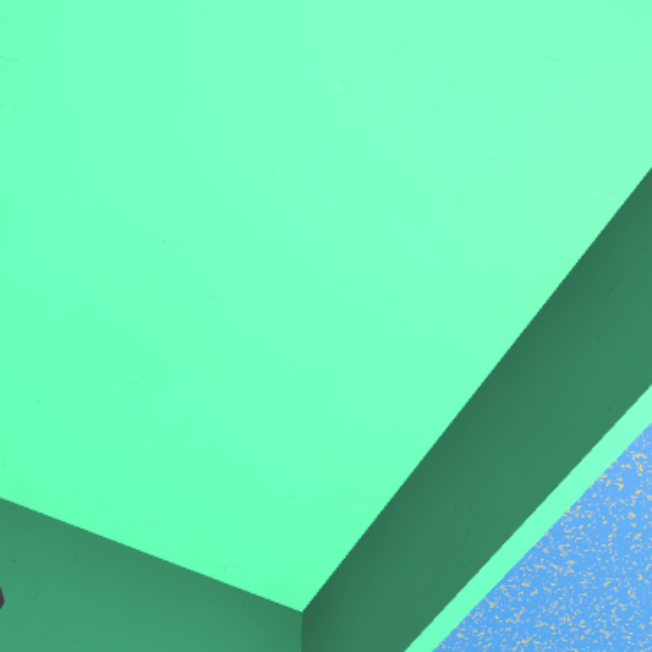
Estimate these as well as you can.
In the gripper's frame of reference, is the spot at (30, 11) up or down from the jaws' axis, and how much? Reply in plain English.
The up/down move of the end effector in its own frame that lines it up with the spot at (30, 11) is 62 mm up.
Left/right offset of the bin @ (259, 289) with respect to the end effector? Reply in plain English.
For the fingers to line up with the bin @ (259, 289), the hand should shift 22 mm to the left.
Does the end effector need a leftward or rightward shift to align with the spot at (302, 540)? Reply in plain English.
Compared with the jaws, the spot at (302, 540) is off to the left.
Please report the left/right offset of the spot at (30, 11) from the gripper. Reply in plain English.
The side-to-side move that centers the gripper on the spot at (30, 11) is 72 mm to the left.
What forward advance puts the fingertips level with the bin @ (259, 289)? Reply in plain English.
Along the gripper's pointing direction, the bin @ (259, 289) lies ahead of the fingertips by 119 mm.
